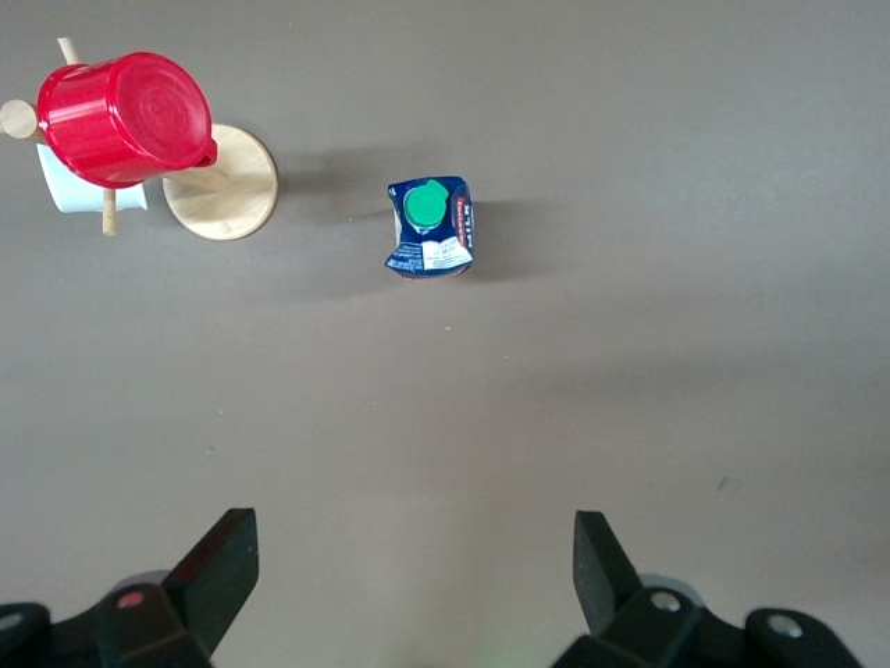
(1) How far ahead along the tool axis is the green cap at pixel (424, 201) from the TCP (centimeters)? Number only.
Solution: 26.2
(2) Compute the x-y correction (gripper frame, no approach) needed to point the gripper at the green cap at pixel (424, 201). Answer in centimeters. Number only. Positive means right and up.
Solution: [-0.9, 14.6]
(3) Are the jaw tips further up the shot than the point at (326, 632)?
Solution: yes
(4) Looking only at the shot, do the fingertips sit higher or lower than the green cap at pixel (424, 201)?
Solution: lower
